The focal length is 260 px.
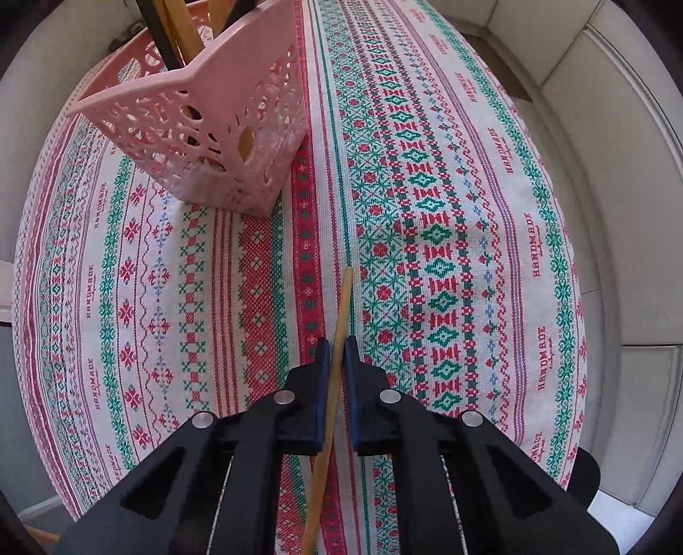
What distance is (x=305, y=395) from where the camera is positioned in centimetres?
8.2

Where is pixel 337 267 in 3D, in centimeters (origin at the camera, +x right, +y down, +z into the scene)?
(0.0, -0.7, 12.2)

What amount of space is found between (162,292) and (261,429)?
104 mm

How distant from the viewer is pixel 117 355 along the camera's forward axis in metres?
0.119

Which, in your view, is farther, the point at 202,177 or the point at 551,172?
the point at 551,172

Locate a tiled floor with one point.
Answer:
[619,171]

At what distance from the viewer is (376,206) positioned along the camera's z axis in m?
0.126

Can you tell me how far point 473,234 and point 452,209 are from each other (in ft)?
0.056

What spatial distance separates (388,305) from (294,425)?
0.069m

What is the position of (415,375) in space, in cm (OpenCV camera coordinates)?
(3.6, 4.3, 11.2)

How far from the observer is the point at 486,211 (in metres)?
0.122

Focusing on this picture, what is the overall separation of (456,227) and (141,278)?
18.0cm

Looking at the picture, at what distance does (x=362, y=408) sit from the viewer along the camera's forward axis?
75 millimetres

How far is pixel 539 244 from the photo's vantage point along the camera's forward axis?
11.8 cm

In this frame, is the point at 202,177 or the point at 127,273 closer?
the point at 202,177

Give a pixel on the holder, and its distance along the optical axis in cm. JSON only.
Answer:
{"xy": [205, 141], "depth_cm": 6.6}

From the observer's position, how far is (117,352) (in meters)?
0.119

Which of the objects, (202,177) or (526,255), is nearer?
(202,177)

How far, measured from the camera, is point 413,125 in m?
0.135
